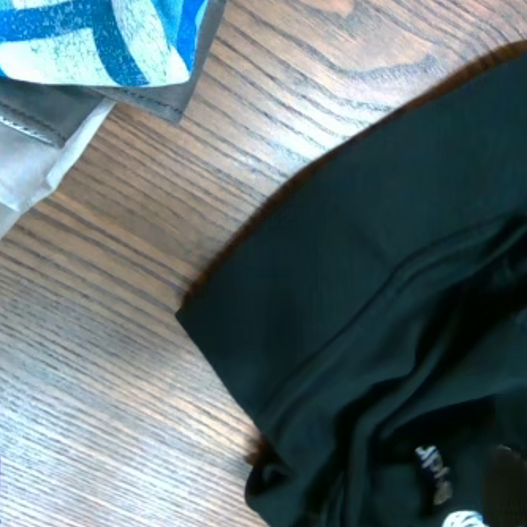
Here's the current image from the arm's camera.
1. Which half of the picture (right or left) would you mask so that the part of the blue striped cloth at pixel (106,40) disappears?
left
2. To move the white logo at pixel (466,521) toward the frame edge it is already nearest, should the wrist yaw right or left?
left
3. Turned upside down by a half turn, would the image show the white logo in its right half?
no
